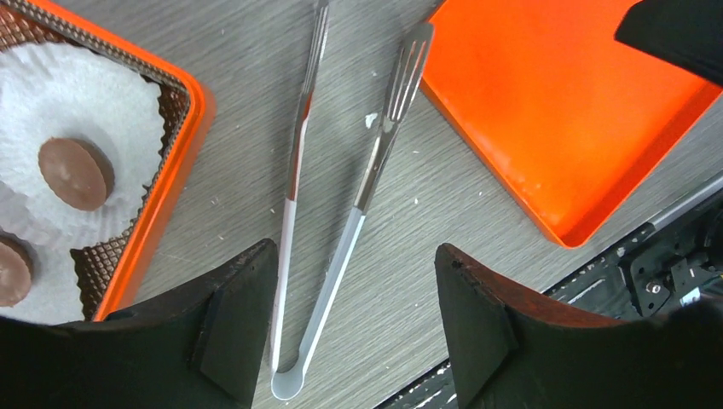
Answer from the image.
[INFO] estimated depth of the surface at (484, 314): 4 inches
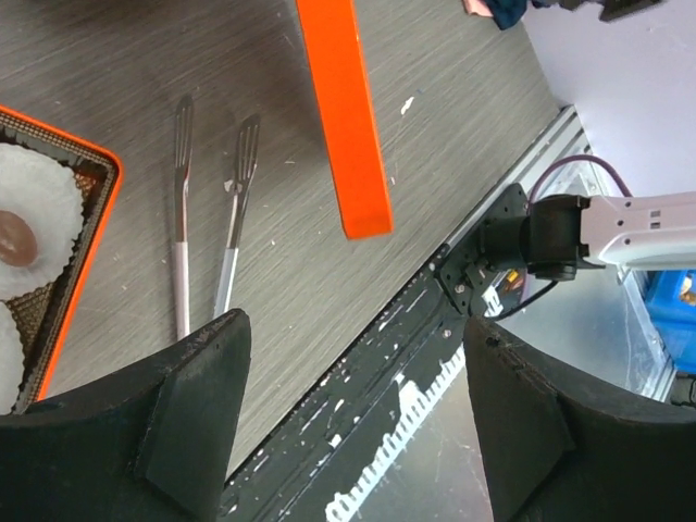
[INFO] estimated depth of the surface at (678, 259): 16 inches
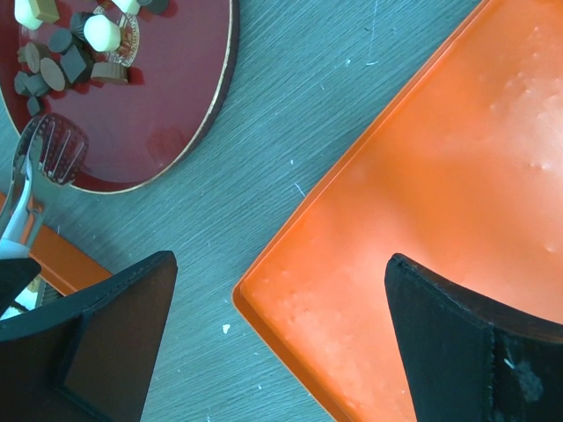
[INFO] estimated depth of the surface at (521, 170): 10 inches
